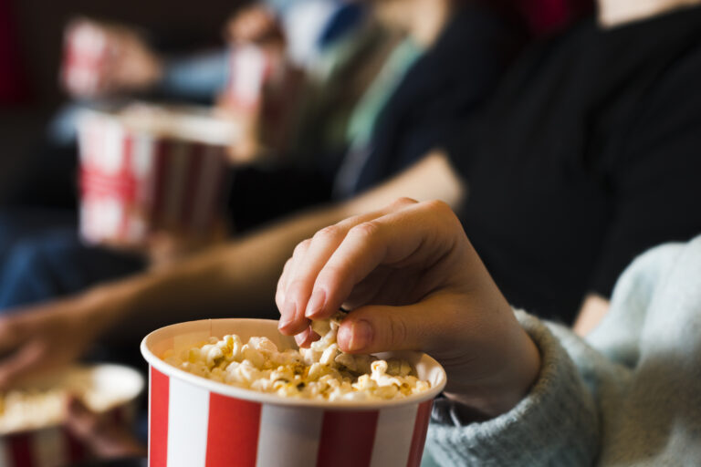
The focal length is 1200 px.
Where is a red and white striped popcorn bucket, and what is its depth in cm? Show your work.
Location: (151, 173)
Edges: (80, 191), (224, 153)
Apparent size = sqrt((224 - 80)^2 + (191 - 153)^2) = 149 px
True size: about 15.7 cm
Depth = focal length * true size / apparent size = 1200 * 15.7 / 149 = 126.4 cm
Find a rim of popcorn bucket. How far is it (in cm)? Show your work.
Location: (272, 332)
Edges: (141, 346), (442, 389)
Apparent size = sqrt((442 - 141)^2 + (389 - 346)^2) = 304 px
True size: about 13.8 cm
Depth = focal length * true size / apparent size = 1200 * 13.8 / 304 = 54.5 cm
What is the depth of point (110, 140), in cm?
121.9
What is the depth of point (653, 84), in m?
0.93
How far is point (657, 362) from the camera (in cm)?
68.7
